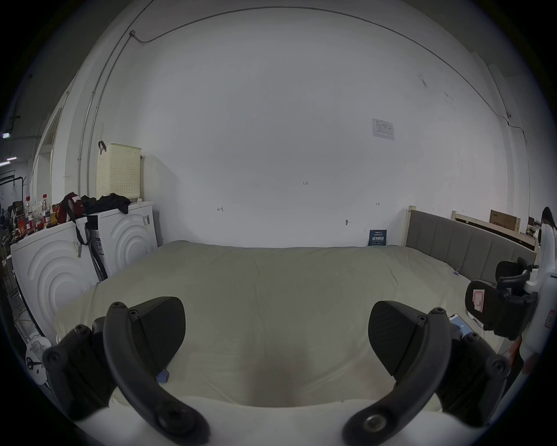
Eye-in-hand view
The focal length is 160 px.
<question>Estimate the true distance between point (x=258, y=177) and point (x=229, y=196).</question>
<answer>Approximately 25.4 centimetres</answer>
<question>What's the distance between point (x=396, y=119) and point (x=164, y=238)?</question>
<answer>Approximately 233.4 centimetres</answer>
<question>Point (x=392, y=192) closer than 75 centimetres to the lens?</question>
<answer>No</answer>
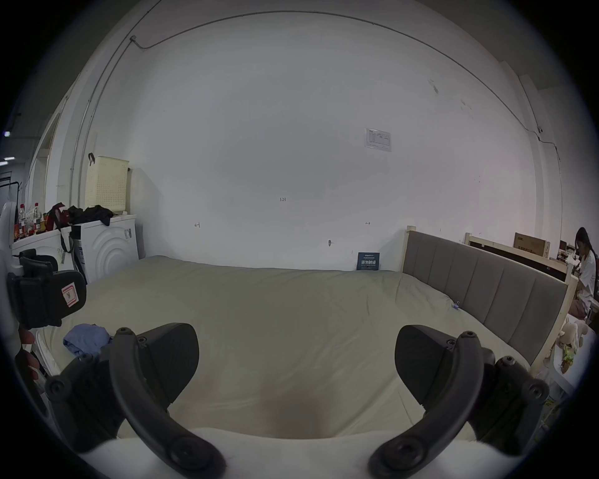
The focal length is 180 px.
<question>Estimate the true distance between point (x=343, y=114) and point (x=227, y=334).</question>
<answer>Approximately 145.2 centimetres</answer>
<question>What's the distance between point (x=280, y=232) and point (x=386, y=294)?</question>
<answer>Approximately 76.9 centimetres</answer>
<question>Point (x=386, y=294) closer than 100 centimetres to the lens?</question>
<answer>Yes</answer>
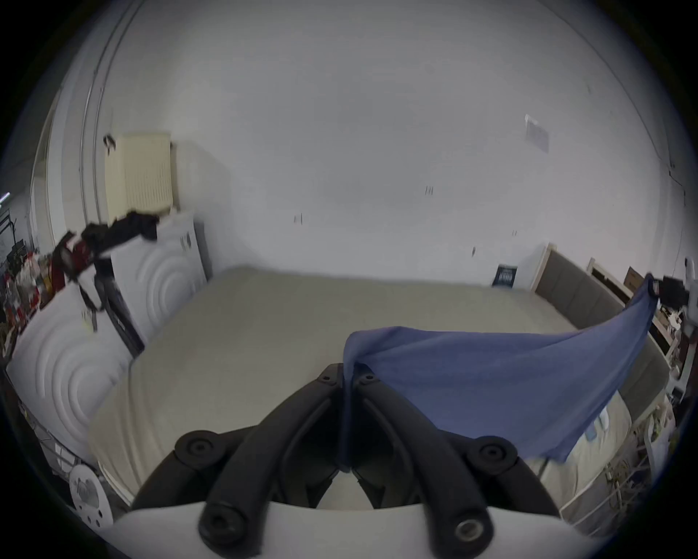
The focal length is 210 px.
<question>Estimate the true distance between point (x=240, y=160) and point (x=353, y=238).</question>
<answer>Approximately 73.4 centimetres</answer>
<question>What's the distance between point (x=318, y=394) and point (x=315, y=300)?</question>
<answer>Approximately 78.7 centimetres</answer>
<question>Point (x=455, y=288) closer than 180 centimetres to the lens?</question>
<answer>Yes</answer>
